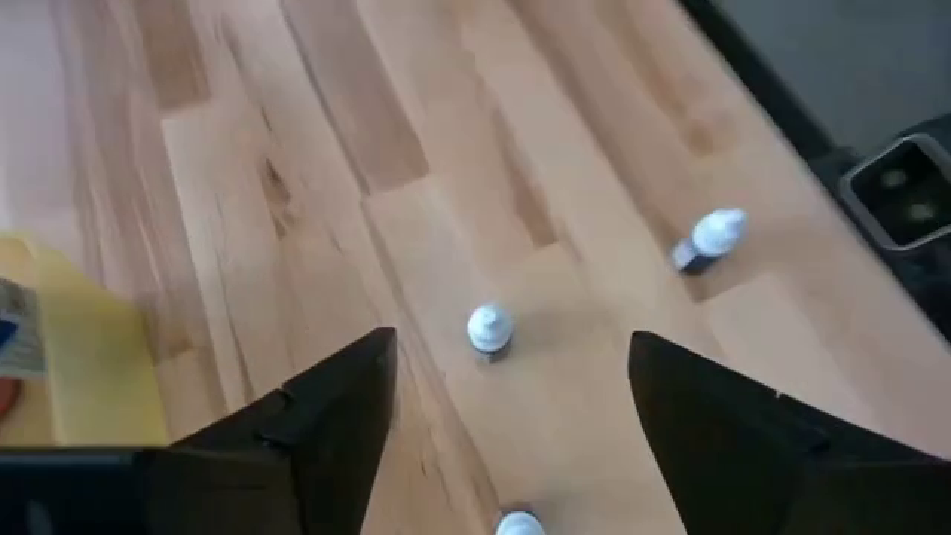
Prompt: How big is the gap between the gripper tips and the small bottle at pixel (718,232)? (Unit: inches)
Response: roughly 5.3 in

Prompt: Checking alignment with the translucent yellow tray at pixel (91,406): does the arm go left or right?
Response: left

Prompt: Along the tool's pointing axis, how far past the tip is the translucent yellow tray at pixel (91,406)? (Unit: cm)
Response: roughly 4.8 cm

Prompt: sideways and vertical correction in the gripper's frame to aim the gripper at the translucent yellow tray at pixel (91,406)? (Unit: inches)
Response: left 5.9 in; down 1.9 in

